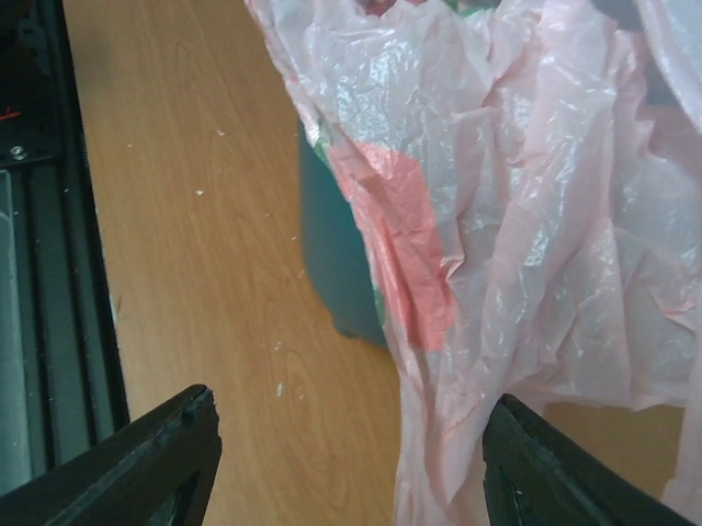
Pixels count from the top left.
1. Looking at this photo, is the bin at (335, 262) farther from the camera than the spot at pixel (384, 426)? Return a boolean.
false
